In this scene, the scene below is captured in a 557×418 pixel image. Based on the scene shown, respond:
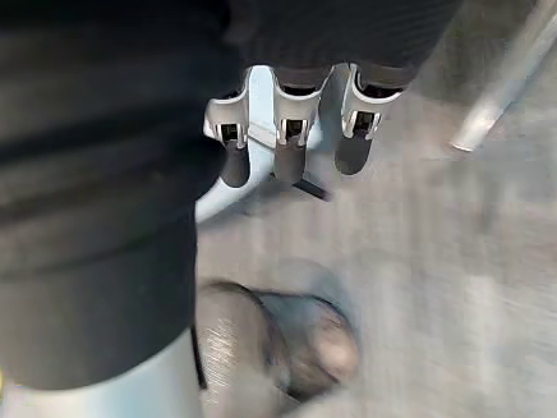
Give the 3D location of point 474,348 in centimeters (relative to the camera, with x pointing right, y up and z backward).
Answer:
(27.3, -19.4, -55.5)

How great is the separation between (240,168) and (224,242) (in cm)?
72.2

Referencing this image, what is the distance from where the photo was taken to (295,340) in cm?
62.4

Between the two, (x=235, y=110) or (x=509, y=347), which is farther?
(x=509, y=347)

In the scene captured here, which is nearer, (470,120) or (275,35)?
(275,35)

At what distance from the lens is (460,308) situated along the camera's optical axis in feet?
1.870

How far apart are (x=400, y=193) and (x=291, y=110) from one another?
1.775 feet

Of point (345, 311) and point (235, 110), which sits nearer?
point (235, 110)

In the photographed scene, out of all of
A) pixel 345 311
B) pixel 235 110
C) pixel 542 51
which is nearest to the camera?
pixel 235 110

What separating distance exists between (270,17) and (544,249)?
582 mm

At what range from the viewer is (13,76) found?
40 millimetres

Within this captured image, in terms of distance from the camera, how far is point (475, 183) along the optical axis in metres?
0.575

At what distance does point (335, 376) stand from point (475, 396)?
0.198 metres

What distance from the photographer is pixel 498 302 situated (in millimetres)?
544

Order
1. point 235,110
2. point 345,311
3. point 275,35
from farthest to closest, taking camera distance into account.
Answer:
1. point 345,311
2. point 235,110
3. point 275,35

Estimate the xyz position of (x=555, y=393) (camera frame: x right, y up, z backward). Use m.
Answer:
(0.345, -0.230, -0.498)

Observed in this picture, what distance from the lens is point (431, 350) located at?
1.927ft

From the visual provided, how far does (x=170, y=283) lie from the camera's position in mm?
60

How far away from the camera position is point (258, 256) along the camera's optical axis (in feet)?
2.622

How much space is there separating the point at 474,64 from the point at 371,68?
0.580 meters

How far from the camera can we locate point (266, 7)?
60 millimetres

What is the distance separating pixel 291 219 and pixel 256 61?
2.241ft

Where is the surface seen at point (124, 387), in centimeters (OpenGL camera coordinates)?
(-2.3, -2.7, -5.8)
